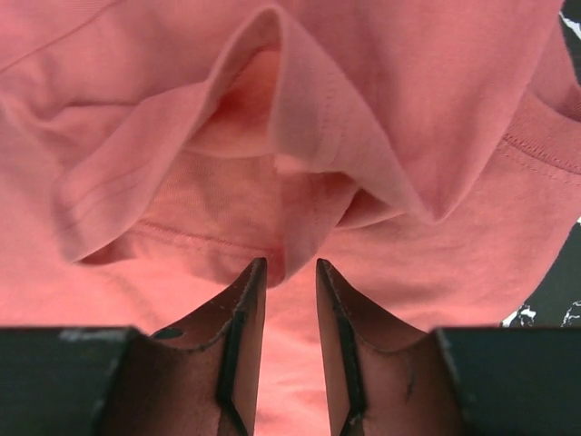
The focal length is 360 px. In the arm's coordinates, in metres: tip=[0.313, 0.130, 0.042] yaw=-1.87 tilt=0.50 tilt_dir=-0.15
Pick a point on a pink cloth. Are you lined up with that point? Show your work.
Pink cloth: at (440, 211)
Where the gripper would land: (291, 257)
Gap right in the image ≈ 0.062 m
Gap up in the image ≈ 0.022 m
Image right, in the arm's axes = (cos(yaw), sin(yaw)) = (cos(-1.87), sin(-1.87)) = (-0.295, -0.956)
Image up, in the arm's axes = (-sin(yaw), cos(yaw)) = (0.956, -0.295)
Move = gap right · image right + gap up · image up = 0.062 · (-0.295, -0.956) + 0.022 · (0.956, -0.295) = (0.003, -0.066) m
Goal = tip + move = (0.313, 0.130) + (0.003, -0.066) = (0.316, 0.064) m
Length of the move = √(0.003² + (-0.066)²) = 0.066 m
Lined up (within 0.02 m)? 0.066 ≥ 0.02, so no
